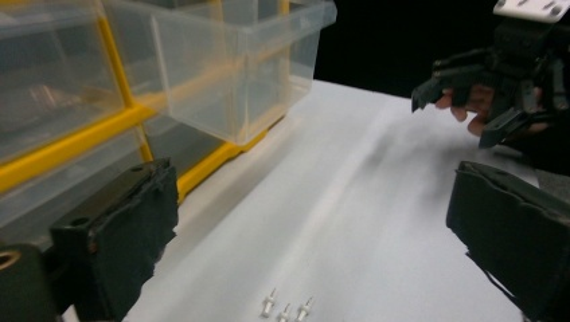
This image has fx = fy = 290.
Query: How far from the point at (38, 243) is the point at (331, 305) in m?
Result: 0.222m
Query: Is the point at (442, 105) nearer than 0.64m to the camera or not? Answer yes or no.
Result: yes
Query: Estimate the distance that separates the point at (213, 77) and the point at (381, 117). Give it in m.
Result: 0.365m
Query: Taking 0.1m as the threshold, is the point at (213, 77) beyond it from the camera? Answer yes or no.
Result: yes
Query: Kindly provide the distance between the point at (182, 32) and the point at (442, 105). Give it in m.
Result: 0.302m
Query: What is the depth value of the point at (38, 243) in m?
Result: 0.207m
